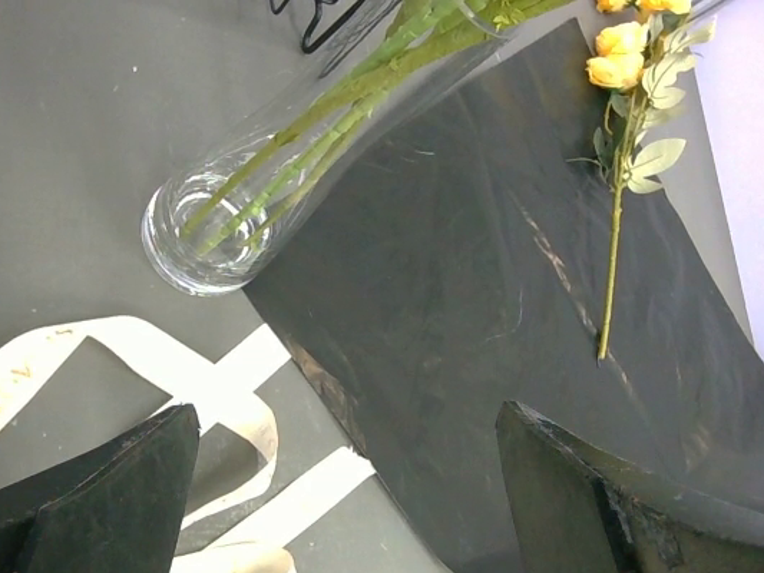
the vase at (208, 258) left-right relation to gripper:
left
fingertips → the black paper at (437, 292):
27.4 cm
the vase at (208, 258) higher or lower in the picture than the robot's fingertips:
higher
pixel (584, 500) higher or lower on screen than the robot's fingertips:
lower
